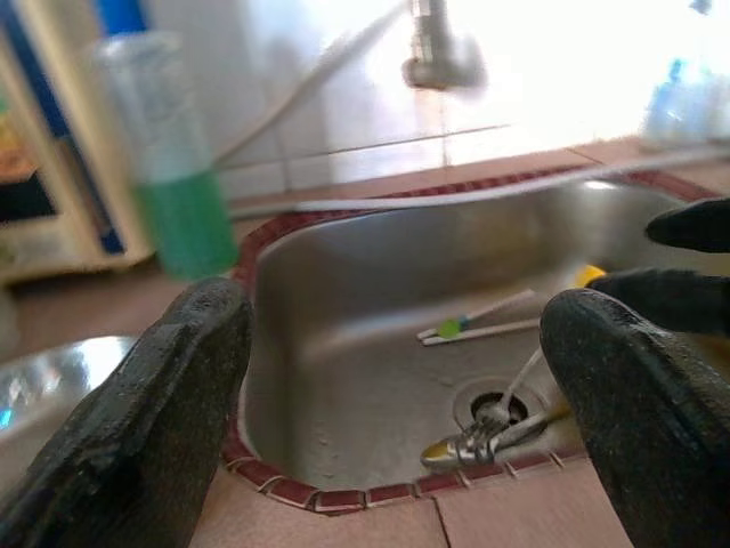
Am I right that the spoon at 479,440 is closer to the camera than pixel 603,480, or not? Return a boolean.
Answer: false
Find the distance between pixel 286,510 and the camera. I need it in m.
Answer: Its depth is about 0.177 meters.
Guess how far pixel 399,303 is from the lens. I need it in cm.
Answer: 50.4 centimeters or so.
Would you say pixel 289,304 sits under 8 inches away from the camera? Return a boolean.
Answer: false
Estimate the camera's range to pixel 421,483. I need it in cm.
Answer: Somewhere near 18.2 centimeters.
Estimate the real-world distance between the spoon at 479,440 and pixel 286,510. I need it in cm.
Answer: I'd say 24.8 centimeters.
